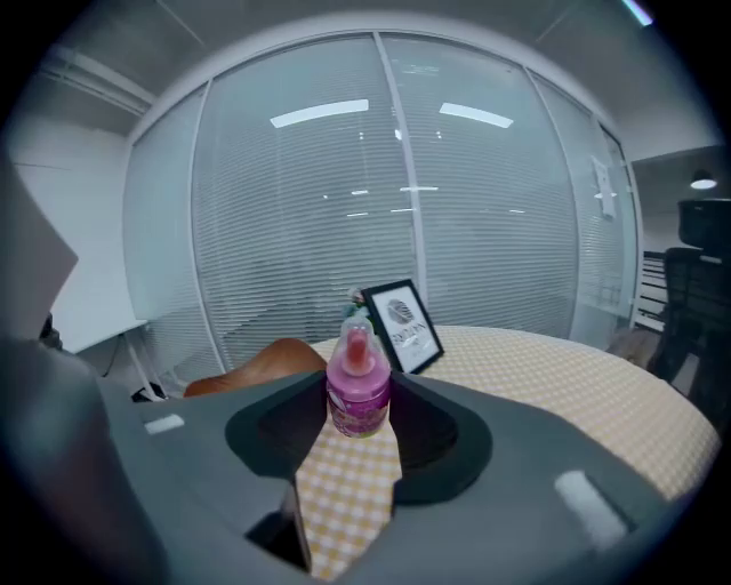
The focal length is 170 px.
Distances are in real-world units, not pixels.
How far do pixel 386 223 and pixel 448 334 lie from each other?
0.45 meters

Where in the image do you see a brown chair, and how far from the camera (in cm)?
[268,362], 32.0 cm

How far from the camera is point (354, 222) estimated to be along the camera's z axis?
2.091ft

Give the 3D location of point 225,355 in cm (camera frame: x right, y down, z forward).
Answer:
(-79.0, 37.5, 79.1)

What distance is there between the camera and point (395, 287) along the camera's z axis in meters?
0.40

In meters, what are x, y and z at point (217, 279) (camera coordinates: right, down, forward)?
(-0.733, -0.054, 0.708)

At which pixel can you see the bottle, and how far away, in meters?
[358,394], 0.082 meters

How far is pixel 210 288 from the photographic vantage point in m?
0.72

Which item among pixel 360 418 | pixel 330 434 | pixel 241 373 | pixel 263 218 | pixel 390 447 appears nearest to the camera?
pixel 360 418

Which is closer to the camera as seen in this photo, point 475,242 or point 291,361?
point 291,361

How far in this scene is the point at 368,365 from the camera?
0.09 meters

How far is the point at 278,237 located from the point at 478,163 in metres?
0.91

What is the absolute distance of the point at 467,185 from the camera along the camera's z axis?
0.58 m

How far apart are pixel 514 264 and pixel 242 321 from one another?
1.31 meters

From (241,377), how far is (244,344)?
630mm

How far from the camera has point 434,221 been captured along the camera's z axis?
614 mm

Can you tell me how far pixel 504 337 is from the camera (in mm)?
391

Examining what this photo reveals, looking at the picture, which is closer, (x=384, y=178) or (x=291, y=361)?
(x=291, y=361)

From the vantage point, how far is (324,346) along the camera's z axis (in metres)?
0.49
